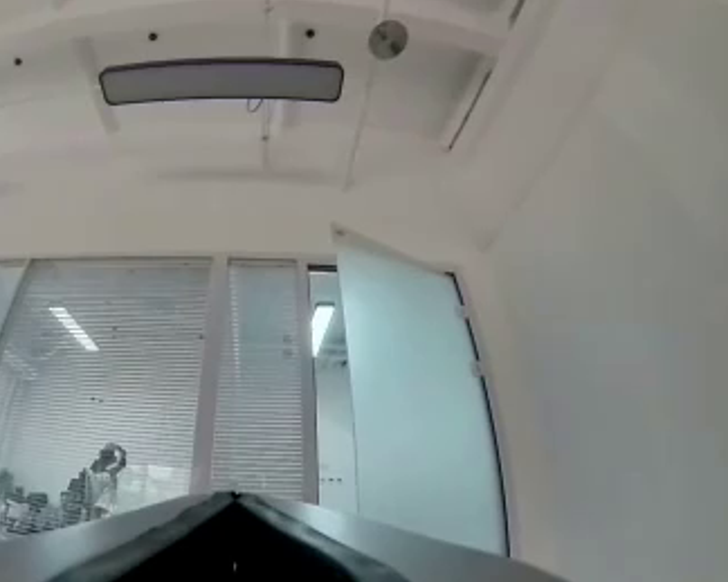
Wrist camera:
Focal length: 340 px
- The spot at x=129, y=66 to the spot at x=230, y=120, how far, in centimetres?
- 121.4 centimetres
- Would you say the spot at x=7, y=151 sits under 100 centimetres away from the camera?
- No
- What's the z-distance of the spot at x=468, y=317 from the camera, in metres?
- 1.953 metres
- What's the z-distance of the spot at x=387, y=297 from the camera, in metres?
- 1.590 metres
